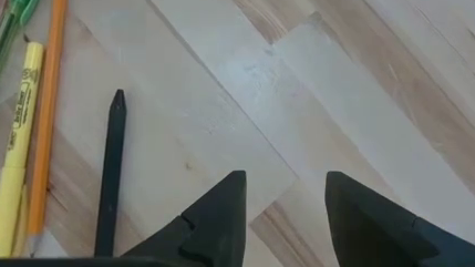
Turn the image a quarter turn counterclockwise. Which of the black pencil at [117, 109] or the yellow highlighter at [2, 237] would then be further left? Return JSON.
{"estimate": "the black pencil"}
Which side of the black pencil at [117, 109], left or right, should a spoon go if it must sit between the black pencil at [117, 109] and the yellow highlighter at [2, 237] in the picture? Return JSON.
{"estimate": "left"}
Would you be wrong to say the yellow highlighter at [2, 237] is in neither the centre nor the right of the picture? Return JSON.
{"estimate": "no"}
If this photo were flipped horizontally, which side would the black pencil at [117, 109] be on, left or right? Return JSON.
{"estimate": "right"}
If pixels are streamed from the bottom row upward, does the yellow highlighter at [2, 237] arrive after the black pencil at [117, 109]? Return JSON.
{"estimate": "no"}
